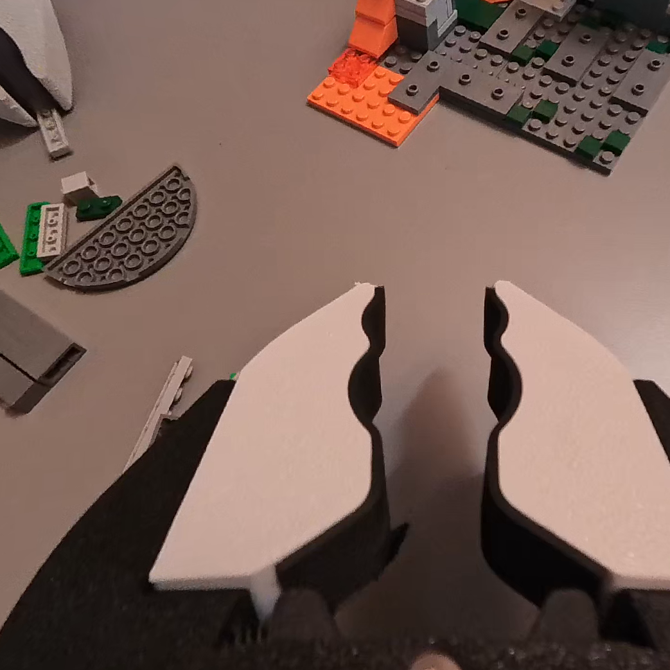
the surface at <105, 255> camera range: 21.4 centimeters
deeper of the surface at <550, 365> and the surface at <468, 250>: the surface at <468, 250>
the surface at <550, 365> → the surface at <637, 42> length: 19.8 centimeters
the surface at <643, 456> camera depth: 7.1 centimeters
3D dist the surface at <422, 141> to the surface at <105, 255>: 13.1 centimeters
